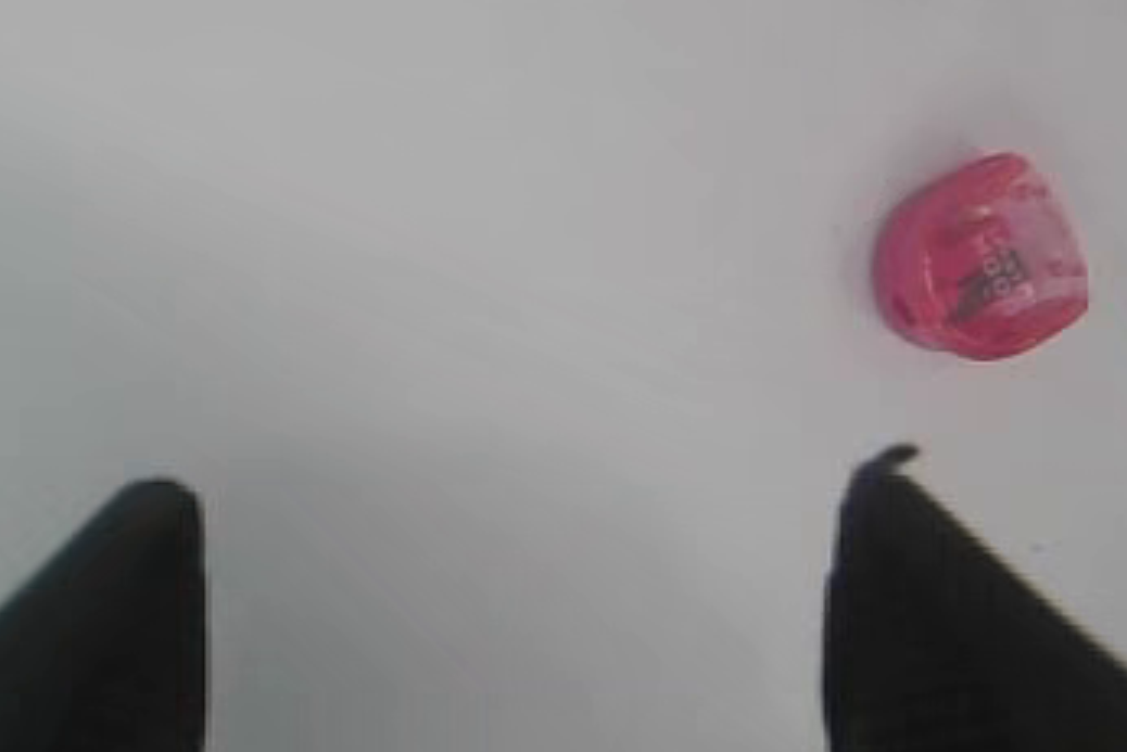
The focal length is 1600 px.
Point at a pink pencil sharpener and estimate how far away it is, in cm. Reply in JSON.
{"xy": [978, 258], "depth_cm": 32.4}
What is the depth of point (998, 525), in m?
0.35
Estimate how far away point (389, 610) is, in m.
0.31
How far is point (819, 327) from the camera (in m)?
0.33
